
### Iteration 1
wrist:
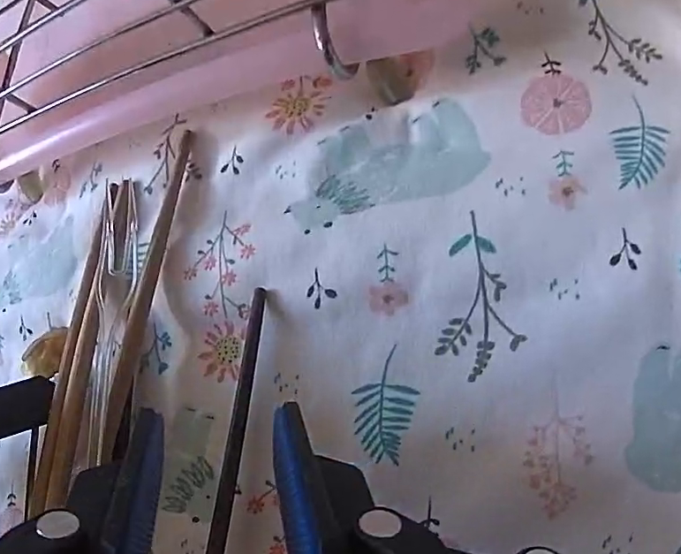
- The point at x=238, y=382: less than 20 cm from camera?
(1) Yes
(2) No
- 1
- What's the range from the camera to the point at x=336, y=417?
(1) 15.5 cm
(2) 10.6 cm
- 1
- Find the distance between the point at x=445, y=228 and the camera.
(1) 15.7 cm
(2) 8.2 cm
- 1

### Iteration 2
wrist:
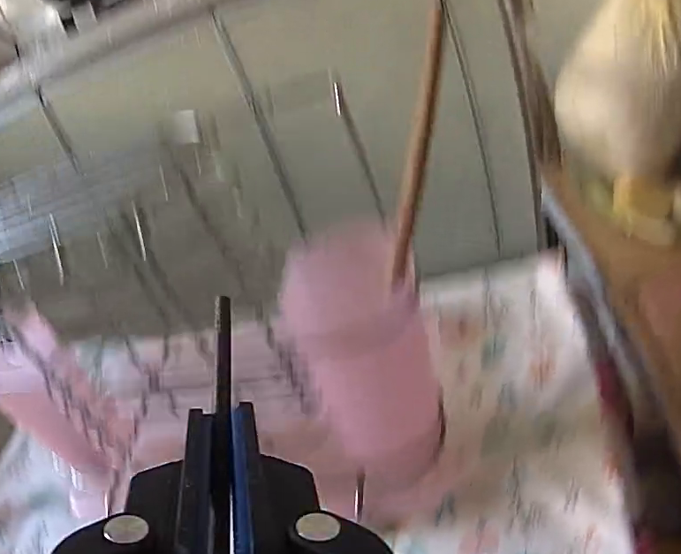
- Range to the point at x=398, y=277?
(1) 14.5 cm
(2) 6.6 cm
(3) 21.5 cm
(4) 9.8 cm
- 3

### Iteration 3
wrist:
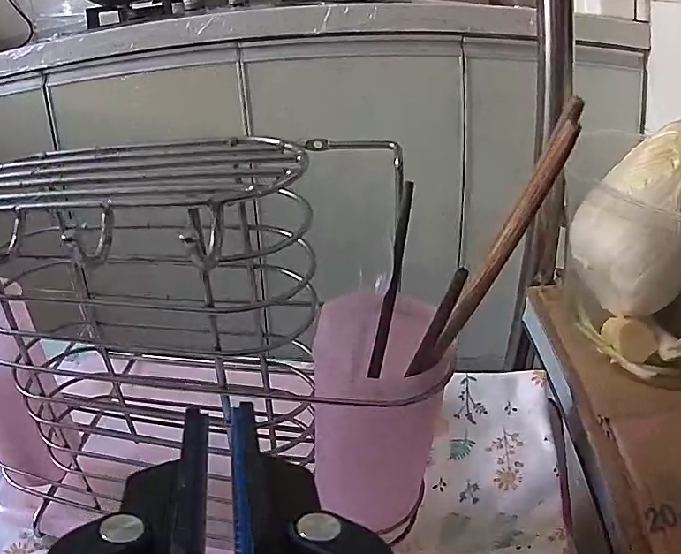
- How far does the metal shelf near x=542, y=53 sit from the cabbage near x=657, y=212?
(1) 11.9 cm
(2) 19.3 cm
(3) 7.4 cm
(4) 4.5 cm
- 2
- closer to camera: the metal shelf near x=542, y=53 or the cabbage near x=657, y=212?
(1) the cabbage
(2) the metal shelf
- 1
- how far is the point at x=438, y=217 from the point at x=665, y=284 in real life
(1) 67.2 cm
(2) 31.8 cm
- 1
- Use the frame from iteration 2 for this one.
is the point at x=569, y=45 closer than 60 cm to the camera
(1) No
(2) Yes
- 1
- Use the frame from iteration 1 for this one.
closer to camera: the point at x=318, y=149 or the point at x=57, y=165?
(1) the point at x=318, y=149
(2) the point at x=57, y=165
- 1
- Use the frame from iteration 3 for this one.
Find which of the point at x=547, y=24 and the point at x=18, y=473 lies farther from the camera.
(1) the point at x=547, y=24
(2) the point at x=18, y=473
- 1
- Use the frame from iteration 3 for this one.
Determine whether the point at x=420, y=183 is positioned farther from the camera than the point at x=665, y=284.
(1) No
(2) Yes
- 2
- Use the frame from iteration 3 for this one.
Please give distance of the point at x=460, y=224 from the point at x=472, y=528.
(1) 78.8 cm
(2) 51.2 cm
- 1
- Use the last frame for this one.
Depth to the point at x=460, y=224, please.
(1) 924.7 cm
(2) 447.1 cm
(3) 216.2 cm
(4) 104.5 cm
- 4
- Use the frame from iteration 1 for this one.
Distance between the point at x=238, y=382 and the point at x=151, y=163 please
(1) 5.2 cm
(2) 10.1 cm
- 2
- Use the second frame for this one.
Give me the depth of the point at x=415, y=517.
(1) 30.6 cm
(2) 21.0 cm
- 1
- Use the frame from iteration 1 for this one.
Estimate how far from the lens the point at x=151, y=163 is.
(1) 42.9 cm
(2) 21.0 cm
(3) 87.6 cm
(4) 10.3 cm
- 2
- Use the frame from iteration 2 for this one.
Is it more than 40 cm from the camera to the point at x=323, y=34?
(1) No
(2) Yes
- 2
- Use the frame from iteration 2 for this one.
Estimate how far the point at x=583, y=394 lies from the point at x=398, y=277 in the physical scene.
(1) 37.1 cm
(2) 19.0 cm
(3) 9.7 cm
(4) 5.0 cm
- 2
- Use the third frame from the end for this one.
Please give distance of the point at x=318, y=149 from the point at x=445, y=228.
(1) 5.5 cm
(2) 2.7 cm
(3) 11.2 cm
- 1
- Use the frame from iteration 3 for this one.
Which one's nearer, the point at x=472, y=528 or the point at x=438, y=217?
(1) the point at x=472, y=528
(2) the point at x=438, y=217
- 1
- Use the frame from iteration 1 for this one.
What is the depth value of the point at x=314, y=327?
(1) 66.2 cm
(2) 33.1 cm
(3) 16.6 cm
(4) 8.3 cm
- 3
